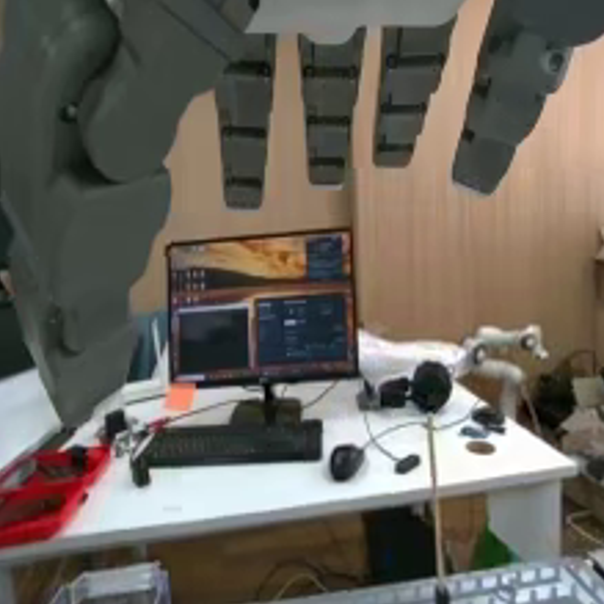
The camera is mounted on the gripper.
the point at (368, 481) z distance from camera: 0.751 m
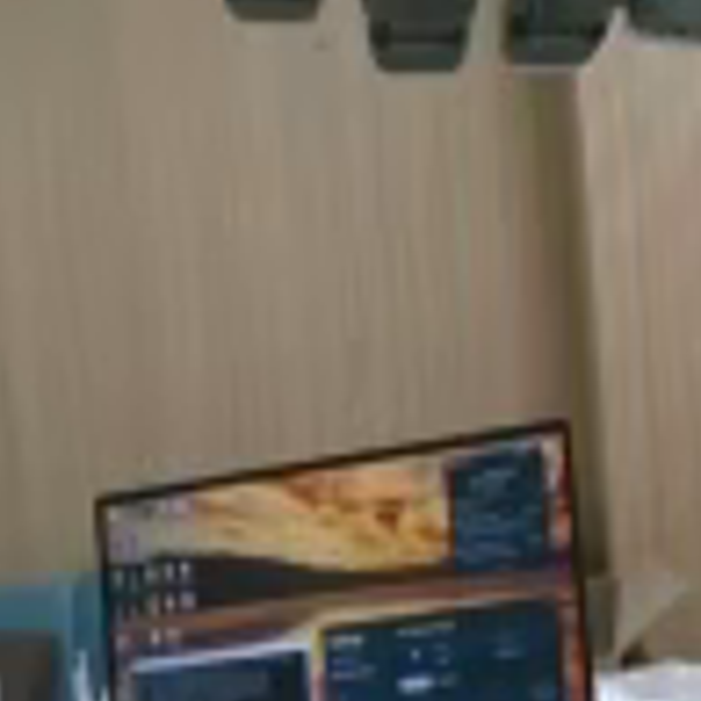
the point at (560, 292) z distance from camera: 2.677 m
